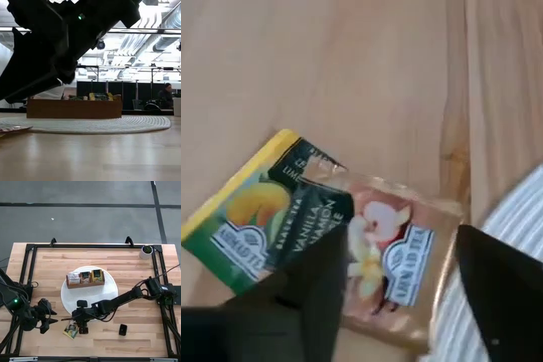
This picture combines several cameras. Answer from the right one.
Should the arm shift up or down, in the image from its camera, to be aimed at the brown packet at column 386, row 260?
Answer:
Down.
What forward distance along the tool axis separates the fingertips from the brown packet at column 386, row 260? (in meters)
Answer:
0.025 m.
Side offset from my fingertips to the green packet at column 255, row 226? (in meters)
Answer:
0.067 m left.
side-to-side offset of the brown packet at column 386, row 260 from fingertips
(in meters)
Answer:
0.007 m left.
